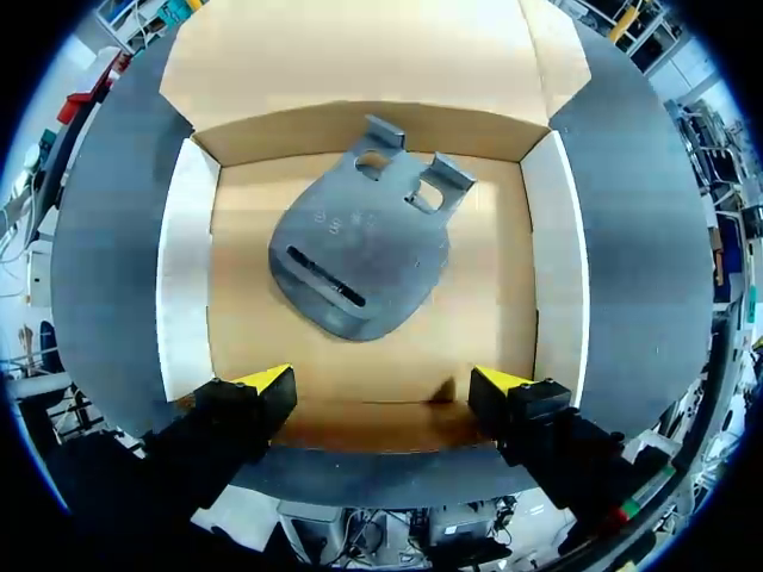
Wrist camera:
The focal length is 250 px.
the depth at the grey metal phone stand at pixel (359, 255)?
10.1 cm
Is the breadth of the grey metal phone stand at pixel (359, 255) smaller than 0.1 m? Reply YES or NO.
YES
